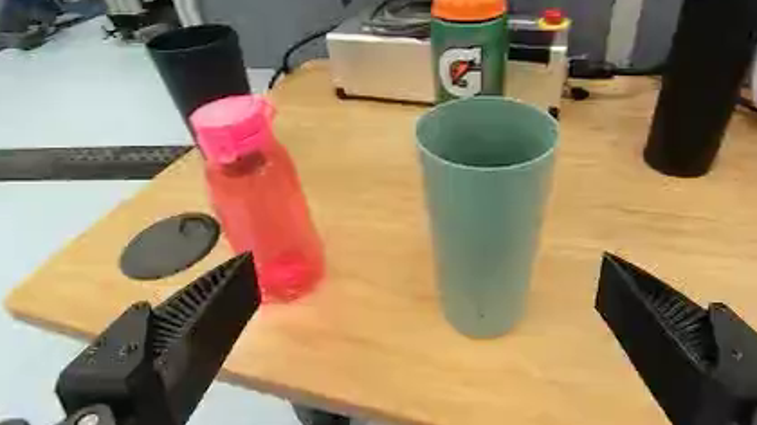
To slide the black cup at (199, 58) away from the green cup at (487, 146), which way do I push it, right or left, from the camera's view? Answer: Left
To put the black cup at (199, 58) dead centre, is aiming the camera a bit more to the right the correct fix? Answer: No
Gust hitting the pink bottle at (255, 184) on its centre-facing side: would it move right or left in the photo? Answer: Left
If the image is revealed gradually from the bottom up, which of the green cup at (487, 146) or the black cup at (199, 58) appears last? Answer: The black cup
